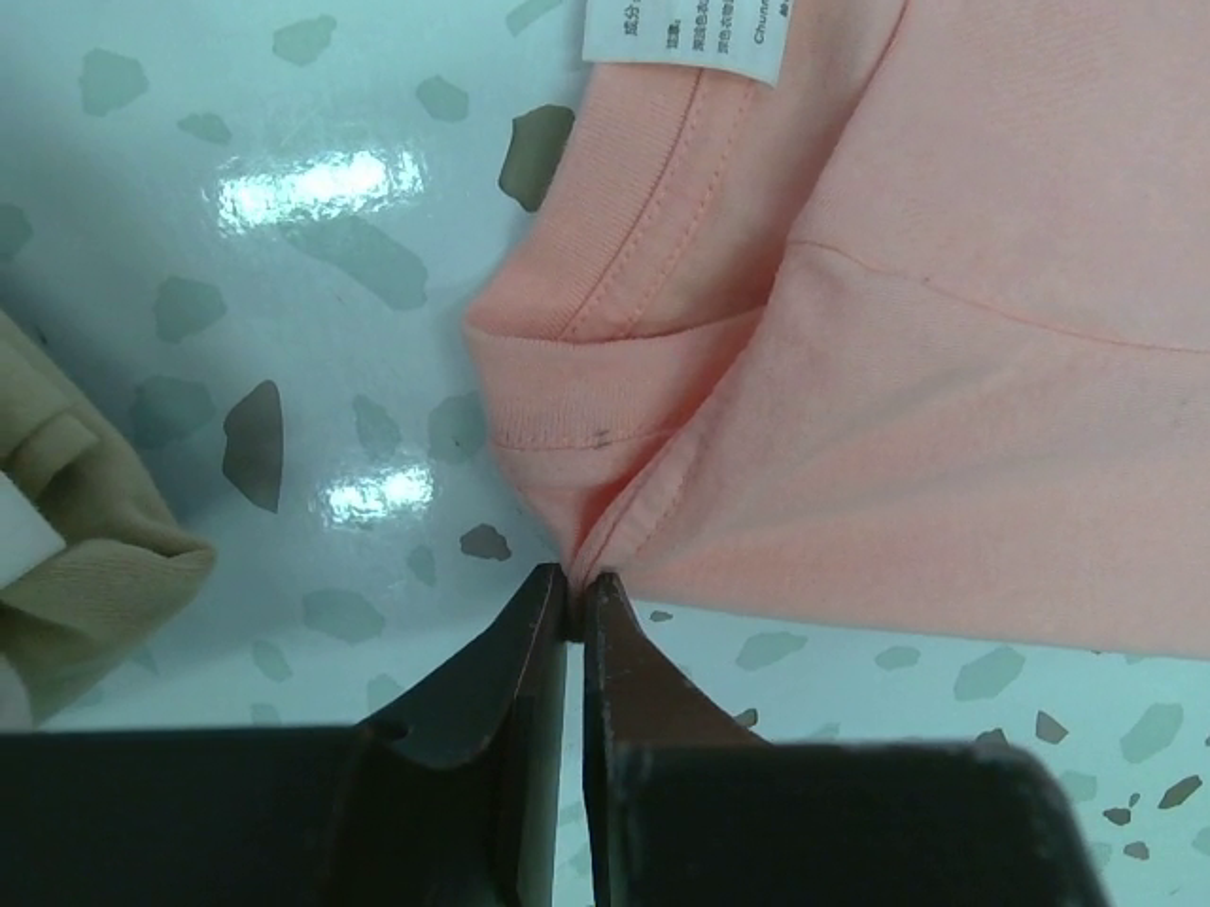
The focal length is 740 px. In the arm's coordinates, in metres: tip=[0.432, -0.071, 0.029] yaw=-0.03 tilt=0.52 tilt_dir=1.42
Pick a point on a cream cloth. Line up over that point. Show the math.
Cream cloth: at (76, 550)
Where the gripper would land: (574, 548)
Offset right in the picture ≈ -0.072 m
Offset up in the picture ≈ 0.024 m
Picture right, in the arm's axes = (cos(yaw), sin(yaw)) = (cos(-0.03), sin(-0.03)) = (1.000, -0.030)
Picture up, in the arm's axes = (-sin(yaw), cos(yaw)) = (0.030, 1.000)
Move = offset right × picture right + offset up × picture up = -0.072 × (1.000, -0.030) + 0.024 × (0.030, 1.000) = (-0.071, 0.026) m
New position = tip + move = (0.432, -0.071) + (-0.071, 0.026) = (0.361, -0.045) m
Length of the move = √((-0.071)² + 0.026²) = 0.076 m
Lined up to begin with (within 0.02 m)? 0.076 ≥ 0.02, so no
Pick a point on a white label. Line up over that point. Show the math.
White label: at (691, 33)
Where the gripper would land: (574, 548)
Offset right in the picture ≈ 0.021 m
Offset up in the picture ≈ 0.101 m
Picture right, in the arm's axes = (cos(yaw), sin(yaw)) = (cos(-0.03), sin(-0.03)) = (1.000, -0.030)
Picture up, in the arm's axes = (-sin(yaw), cos(yaw)) = (0.030, 1.000)
Move = offset right × picture right + offset up × picture up = 0.021 × (1.000, -0.030) + 0.101 × (0.030, 1.000) = (0.024, 0.100) m
New position = tip + move = (0.432, -0.071) + (0.024, 0.100) = (0.456, 0.029) m
Length of the move = √(0.024² + 0.100²) = 0.103 m
Lined up to begin with (within 0.02 m)? 0.103 ≥ 0.02, so no
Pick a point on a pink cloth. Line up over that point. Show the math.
Pink cloth: at (908, 378)
Where the gripper would land: (574, 548)
Offset right in the picture ≈ 0.071 m
Offset up in the picture ≈ 0.038 m
Picture right, in the arm's axes = (cos(yaw), sin(yaw)) = (cos(-0.03), sin(-0.03)) = (1.000, -0.030)
Picture up, in the arm's axes = (-sin(yaw), cos(yaw)) = (0.030, 1.000)
Move = offset right × picture right + offset up × picture up = 0.071 × (1.000, -0.030) + 0.038 × (0.030, 1.000) = (0.072, 0.036) m
New position = tip + move = (0.432, -0.071) + (0.072, 0.036) = (0.504, -0.035) m
Length of the move = √(0.072² + 0.036²) = 0.080 m
Lined up to begin with (within 0.02 m)? 0.080 ≥ 0.02, so no
